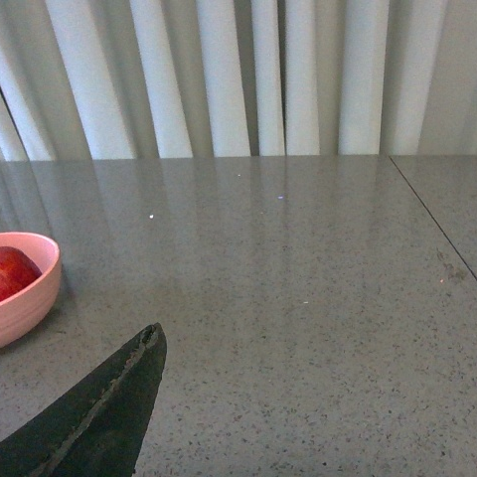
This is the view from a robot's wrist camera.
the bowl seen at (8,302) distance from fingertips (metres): 0.263
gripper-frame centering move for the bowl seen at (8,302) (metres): left: 0.199, then down: 0.103
